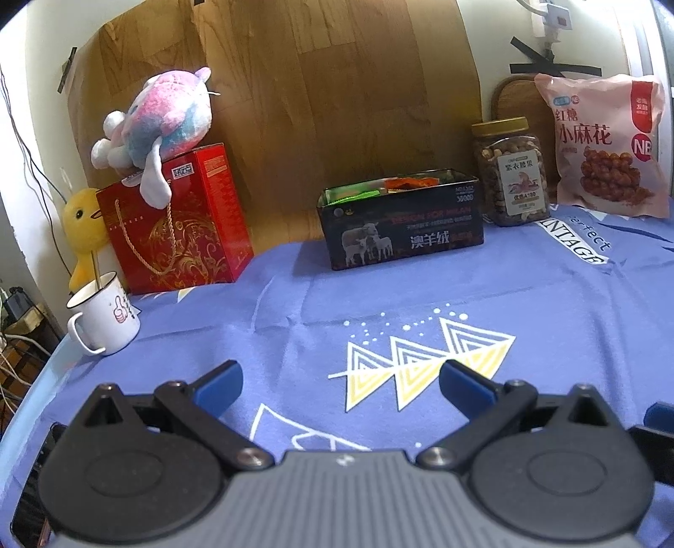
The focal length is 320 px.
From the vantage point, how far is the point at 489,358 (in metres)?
0.218

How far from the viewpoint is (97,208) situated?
1.247 feet

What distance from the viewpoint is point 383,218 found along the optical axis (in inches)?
14.48

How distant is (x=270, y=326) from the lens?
0.311m

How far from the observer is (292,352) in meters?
0.271

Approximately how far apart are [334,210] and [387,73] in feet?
0.809

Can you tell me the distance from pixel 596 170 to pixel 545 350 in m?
0.360

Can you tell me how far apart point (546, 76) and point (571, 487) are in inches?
22.80

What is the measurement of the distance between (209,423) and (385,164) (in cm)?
48.0

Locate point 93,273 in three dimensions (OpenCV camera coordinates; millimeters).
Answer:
(-406, -26, 384)

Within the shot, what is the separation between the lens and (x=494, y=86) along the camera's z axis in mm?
398

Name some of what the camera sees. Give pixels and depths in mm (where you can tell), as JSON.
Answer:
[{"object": "yellow duck toy", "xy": [82, 228], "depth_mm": 378}, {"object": "pink snack bag", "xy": [606, 143]}, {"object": "red gift bag", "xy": [181, 224], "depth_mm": 395}, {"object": "wood board", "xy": [316, 106], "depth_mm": 425}, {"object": "white mug", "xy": [105, 316], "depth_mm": 313}, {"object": "black open tin box", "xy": [400, 228], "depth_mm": 374}]

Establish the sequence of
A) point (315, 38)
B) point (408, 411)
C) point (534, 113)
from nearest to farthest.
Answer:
point (408, 411), point (315, 38), point (534, 113)

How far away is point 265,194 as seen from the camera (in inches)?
19.86

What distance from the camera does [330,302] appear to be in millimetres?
331

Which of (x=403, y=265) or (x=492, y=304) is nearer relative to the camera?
(x=492, y=304)

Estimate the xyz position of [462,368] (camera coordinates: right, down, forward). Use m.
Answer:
(0.048, 0.032, 0.119)

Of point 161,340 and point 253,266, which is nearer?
point 161,340
